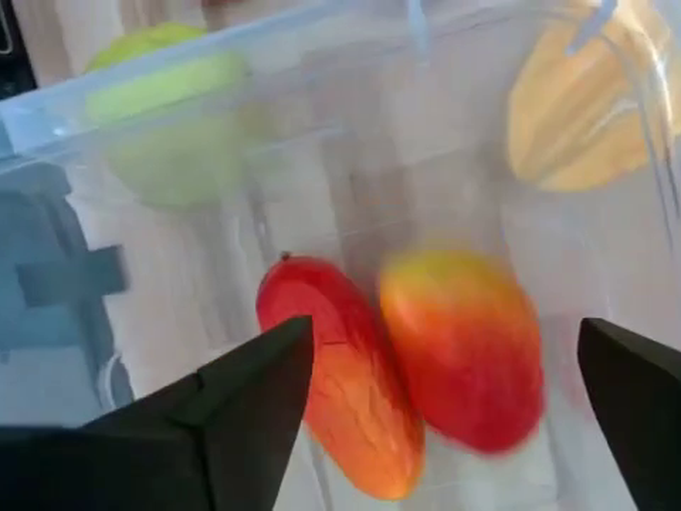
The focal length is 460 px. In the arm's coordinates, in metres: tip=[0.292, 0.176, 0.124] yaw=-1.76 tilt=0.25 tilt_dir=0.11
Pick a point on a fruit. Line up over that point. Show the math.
Fruit: at (457, 311)
Where the gripper would land: (444, 280)
Error right in the picture ≈ 0.005 m
Error up in the picture ≈ -0.012 m
Picture right, in the arm's axes = (cos(yaw), sin(yaw)) = (cos(-1.76), sin(-1.76)) = (-0.188, -0.982)
Picture up, in the arm's axes = (-sin(yaw), cos(yaw)) = (0.982, -0.188)
Move = error right × picture right + error up × picture up = 0.005 × (-0.188, -0.982) + (-0.012) × (0.982, -0.188) = (-0.013, -0.003) m
New position = tip + move = (0.292, 0.176) + (-0.013, -0.003) = (0.279, 0.173) m
Length of the move = √((-0.013)² + (-0.003)²) = 0.013 m
Lined up already (within 0.02 m)? 0.013 < 0.02, so yes
